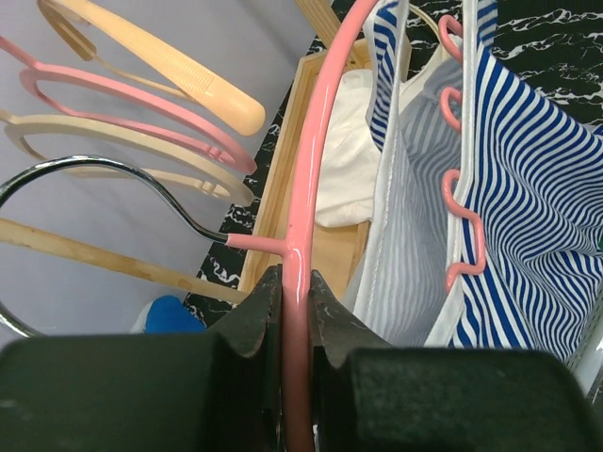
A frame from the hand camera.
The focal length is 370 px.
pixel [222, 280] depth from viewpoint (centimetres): 78
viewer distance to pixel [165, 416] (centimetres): 3
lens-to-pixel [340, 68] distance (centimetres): 14
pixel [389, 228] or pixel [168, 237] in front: pixel [389, 228]
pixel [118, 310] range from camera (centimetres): 70
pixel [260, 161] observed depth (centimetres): 84
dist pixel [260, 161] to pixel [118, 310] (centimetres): 43
